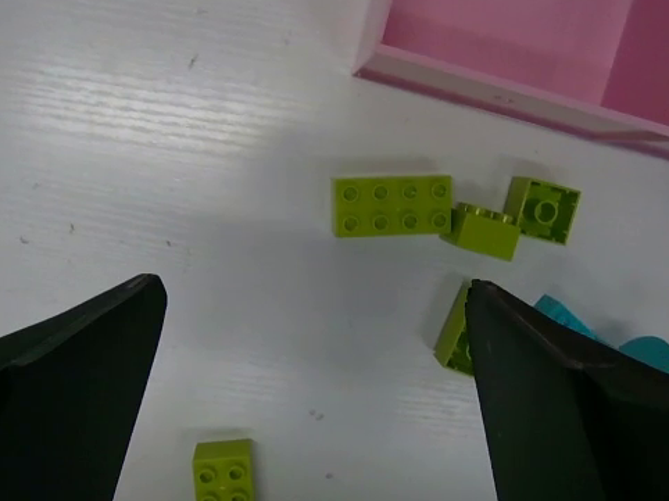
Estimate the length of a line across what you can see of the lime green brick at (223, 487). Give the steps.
Physical size ≈ 3.3 cm
Edges: (194, 490), (253, 486)
Size in pixels = √((253 - 194)² + (490 - 486)²) = 59 px
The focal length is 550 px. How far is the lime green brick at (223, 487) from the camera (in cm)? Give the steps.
Distance from the camera = focal length × physical size / size in pixels = 550 × 3.3 / 59 = 30.8 cm
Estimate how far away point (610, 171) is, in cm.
32.0
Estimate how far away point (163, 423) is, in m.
0.313
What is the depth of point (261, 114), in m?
0.295
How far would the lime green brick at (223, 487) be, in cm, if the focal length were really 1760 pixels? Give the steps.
Distance from the camera = focal length × physical size / size in pixels = 1760 × 3.3 / 59 = 98.4 cm
